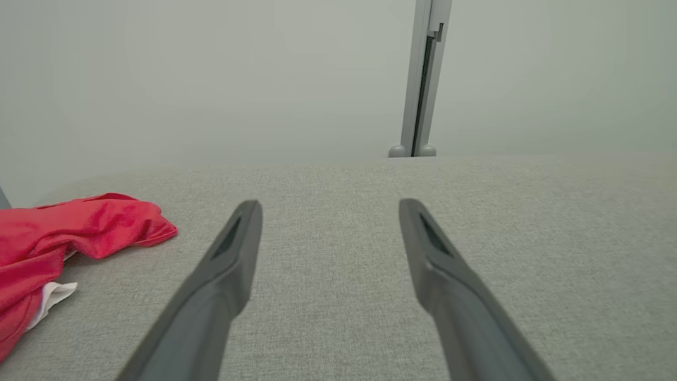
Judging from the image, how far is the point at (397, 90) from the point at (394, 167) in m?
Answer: 0.353m
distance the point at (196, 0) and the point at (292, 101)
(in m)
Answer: 0.256m
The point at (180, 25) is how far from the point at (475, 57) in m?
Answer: 0.593m
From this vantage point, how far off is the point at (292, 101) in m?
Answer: 0.741m
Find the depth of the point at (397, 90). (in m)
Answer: 0.748m
